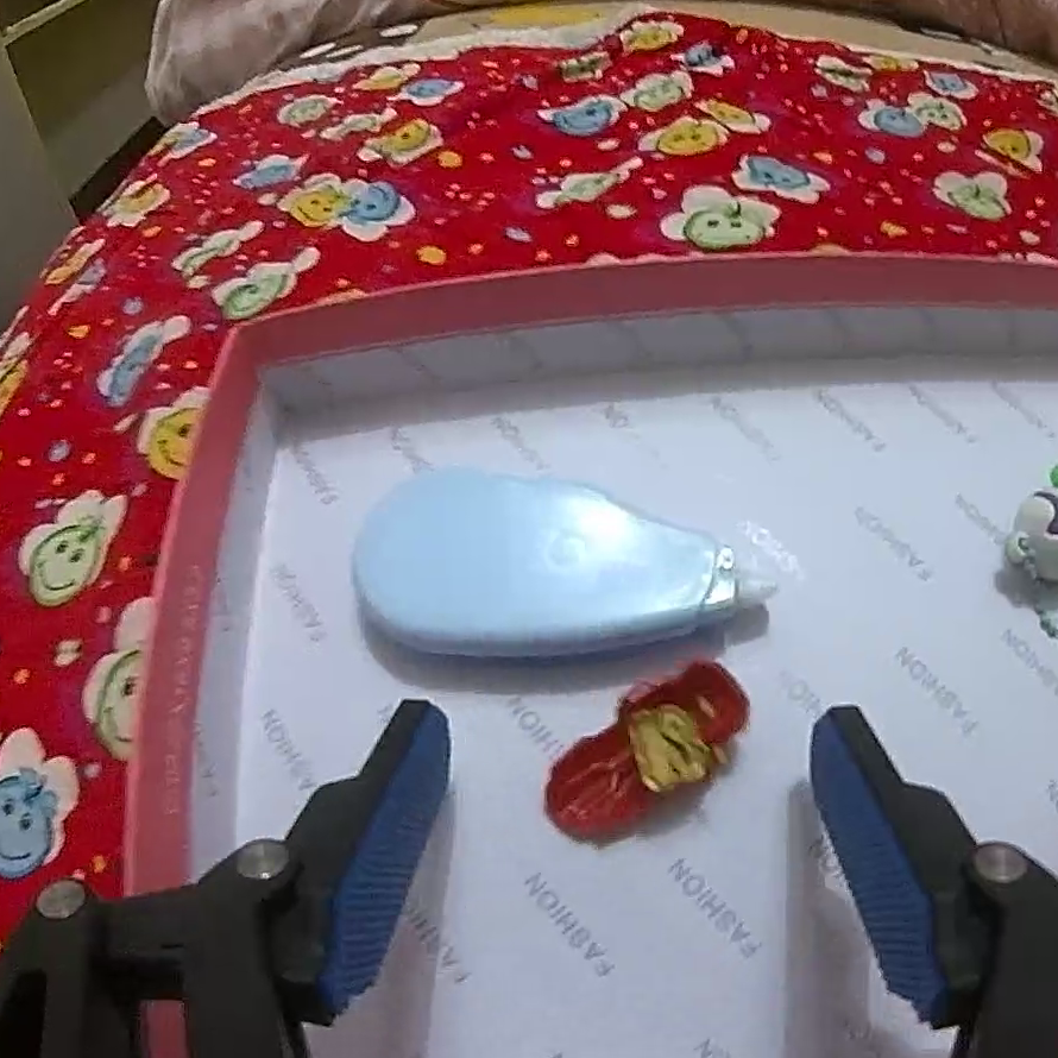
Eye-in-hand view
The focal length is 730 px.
Query: Actual length of the red ornament, please.
Result: approx. 1.7 inches
Query: Find the distance between the red ornament and the camera.
Result: approx. 4.8 inches
Query: Give me the depth of the pale blue case.
Result: approx. 5.5 inches
Query: The red ornament at pixel (671, 734) to the pale blue case at pixel (466, 561), how far?
Result: approx. 2.1 inches
Query: How long is the pale blue case?
Result: approx. 3.1 inches
